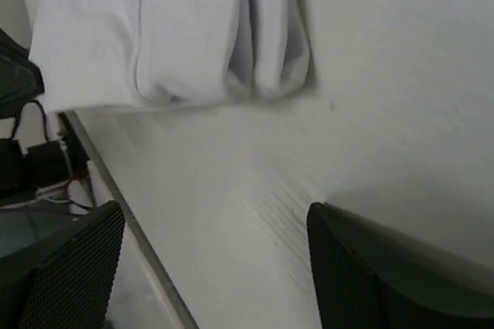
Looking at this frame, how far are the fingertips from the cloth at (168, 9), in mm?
76 mm
